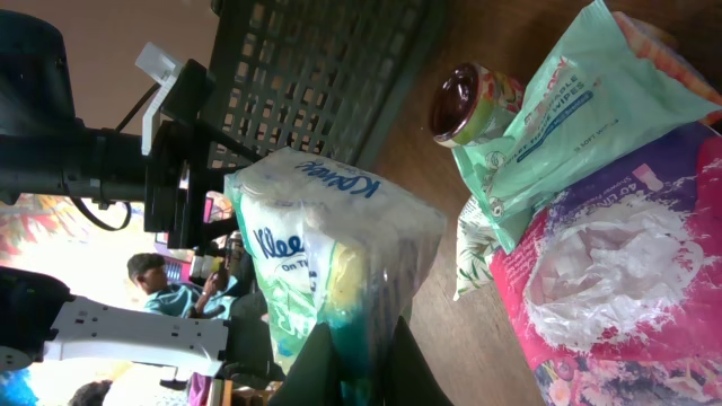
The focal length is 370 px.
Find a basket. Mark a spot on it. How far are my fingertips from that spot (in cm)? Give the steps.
Where the fingertips would meet: at (357, 336), depth ≈ 9.5 cm
Basket: at (317, 60), depth ≈ 48.5 cm
Forward = object depth − fingertip depth = 48.5 − 9.5 = 39.0 cm
Right of the fingertips ≈ -5.3 cm
Down from the fingertips ≈ -22.3 cm
Total distance = √(forward² + right² + down²) = √(39.0² + (-5.3)² + (-22.3)²) = 45.2 cm
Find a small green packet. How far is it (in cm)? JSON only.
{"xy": [605, 103], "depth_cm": 17.1}
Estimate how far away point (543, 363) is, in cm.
19.0
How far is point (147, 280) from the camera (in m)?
2.306
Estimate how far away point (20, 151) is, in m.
0.267
